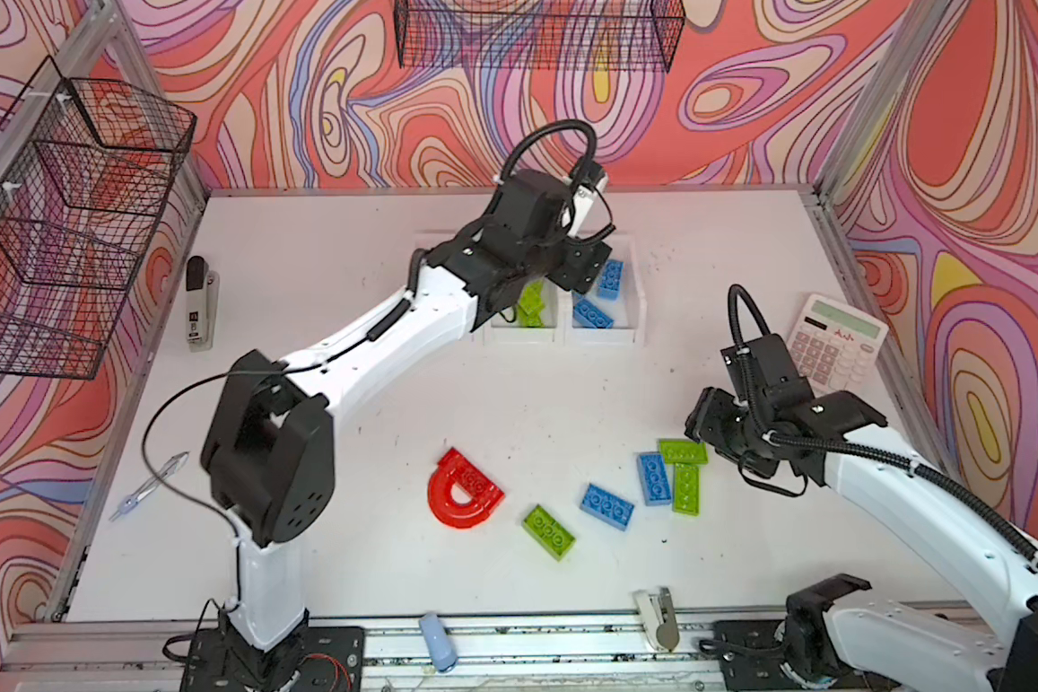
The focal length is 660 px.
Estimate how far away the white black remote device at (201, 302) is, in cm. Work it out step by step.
Actual size ≈ 16.1 cm
Edges: (201, 253), (201, 351)
Size in pixels = 351 − 253 = 98 px
Distance = focal length × actual size ÷ size in pixels = 660 × 16.1 ÷ 98 = 108.4 cm
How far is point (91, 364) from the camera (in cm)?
68.2
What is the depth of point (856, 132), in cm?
117.2
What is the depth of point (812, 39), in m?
1.056
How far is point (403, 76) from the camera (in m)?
1.112
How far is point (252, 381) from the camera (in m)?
0.489
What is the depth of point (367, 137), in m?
1.197
